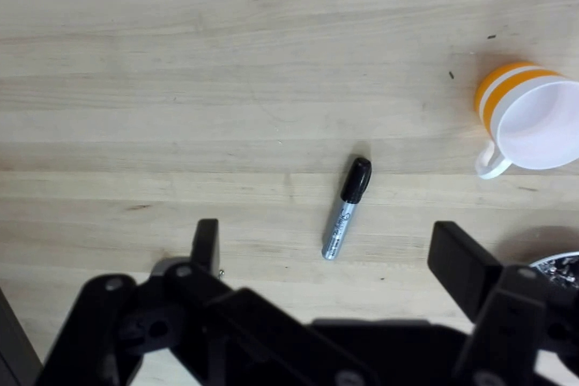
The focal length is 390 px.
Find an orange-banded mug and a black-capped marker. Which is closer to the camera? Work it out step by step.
Orange-banded mug: at (528, 120), depth ≈ 31.8 cm
Black-capped marker: at (348, 208), depth ≈ 44.8 cm
Comparison: 31.8 < 44.8
Closer: orange-banded mug
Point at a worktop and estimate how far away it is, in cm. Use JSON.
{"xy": [121, 134], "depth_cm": 48.1}
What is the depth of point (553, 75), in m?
0.305
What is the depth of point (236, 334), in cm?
8.6
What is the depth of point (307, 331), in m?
0.084
